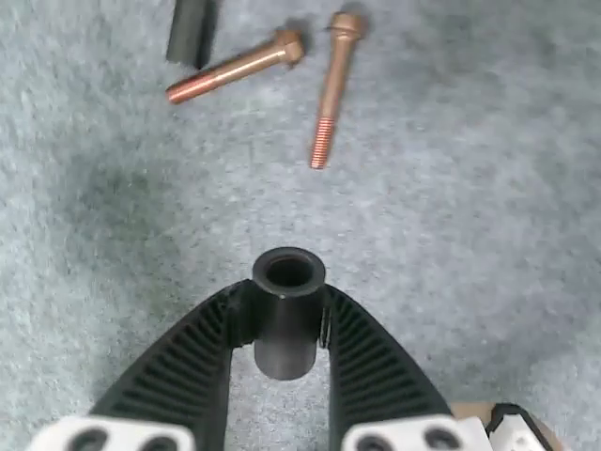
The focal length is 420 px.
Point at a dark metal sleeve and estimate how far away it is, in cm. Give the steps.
Position in the image: (288, 274)
Endpoints: (255, 312), (321, 315)
Span in the image = sqrt((321 - 255)^2 + (315 - 312)^2) = 66 px
True span: about 1.9 cm
Depth = focal length * true span / span in the image = 420 * 1.9 / 66 = 12.1 cm
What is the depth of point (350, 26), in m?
0.196
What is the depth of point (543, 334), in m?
0.248
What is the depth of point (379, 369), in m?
0.094
